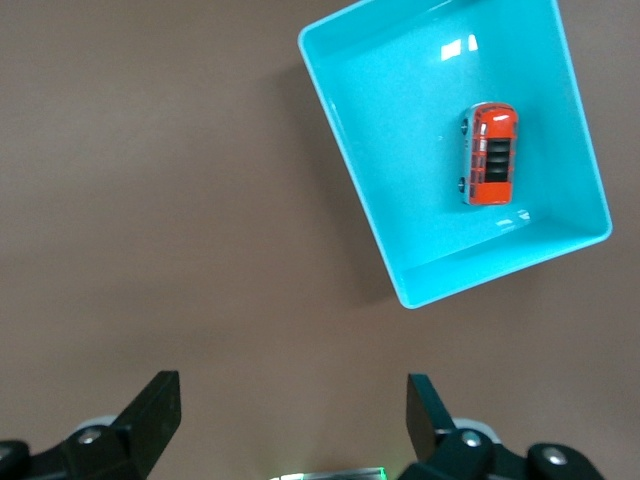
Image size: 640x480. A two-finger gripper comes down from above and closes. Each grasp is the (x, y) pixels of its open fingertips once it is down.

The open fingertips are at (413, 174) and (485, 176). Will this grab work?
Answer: No

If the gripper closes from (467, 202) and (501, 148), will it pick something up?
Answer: No

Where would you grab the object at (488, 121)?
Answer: [[450, 161], [522, 147]]

